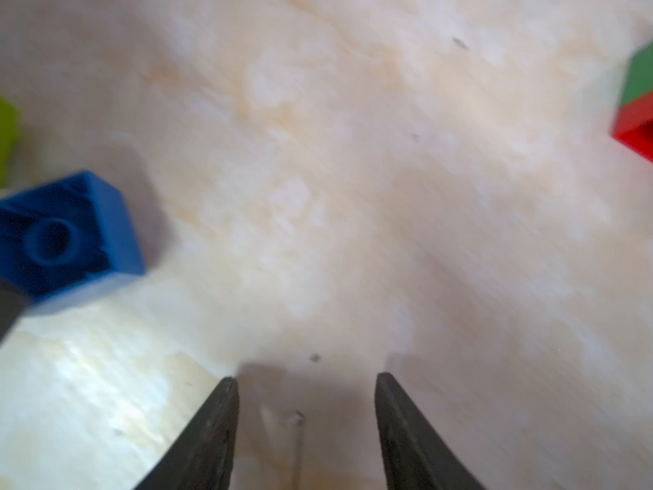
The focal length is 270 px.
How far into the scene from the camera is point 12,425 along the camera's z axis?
0.083 metres

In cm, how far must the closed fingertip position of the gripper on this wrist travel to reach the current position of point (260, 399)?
1.8

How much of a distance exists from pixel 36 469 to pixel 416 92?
0.650 ft

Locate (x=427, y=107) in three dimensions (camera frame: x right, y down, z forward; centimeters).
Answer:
(4.8, -6.2, 13.3)

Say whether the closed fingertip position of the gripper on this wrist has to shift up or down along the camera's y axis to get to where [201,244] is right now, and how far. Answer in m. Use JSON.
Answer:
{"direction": "up", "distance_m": 0.048}

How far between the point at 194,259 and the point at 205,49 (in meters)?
0.087

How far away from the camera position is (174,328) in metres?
0.097

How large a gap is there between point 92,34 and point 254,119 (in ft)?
0.250

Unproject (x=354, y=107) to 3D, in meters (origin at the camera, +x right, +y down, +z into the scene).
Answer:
(0.012, -0.059, 0.126)

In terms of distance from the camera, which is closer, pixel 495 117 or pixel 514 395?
pixel 514 395

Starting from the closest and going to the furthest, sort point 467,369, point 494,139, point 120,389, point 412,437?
point 412,437 < point 120,389 < point 467,369 < point 494,139

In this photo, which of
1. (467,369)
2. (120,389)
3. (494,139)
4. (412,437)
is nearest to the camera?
(412,437)

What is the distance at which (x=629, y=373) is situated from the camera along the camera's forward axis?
0.131m

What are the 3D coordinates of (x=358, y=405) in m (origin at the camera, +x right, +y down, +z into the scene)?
(0.011, 0.056, 0.106)

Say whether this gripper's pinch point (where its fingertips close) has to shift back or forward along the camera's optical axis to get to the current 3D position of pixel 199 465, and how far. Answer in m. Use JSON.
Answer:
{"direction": "back", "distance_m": 0.032}

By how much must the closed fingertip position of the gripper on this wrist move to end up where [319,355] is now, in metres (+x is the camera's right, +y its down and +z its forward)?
(0.003, -0.008, 0.009)

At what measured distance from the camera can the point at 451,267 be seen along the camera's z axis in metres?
0.123

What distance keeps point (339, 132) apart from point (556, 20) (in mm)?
146

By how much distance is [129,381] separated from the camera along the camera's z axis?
92 millimetres

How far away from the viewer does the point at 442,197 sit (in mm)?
127

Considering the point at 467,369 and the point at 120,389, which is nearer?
the point at 120,389

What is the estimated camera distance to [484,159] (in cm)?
13.5

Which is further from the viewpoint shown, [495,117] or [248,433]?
[495,117]

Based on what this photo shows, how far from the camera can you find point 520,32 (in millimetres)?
153

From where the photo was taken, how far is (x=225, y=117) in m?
0.113

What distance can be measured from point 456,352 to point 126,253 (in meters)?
0.128

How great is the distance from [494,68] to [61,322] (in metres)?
0.217
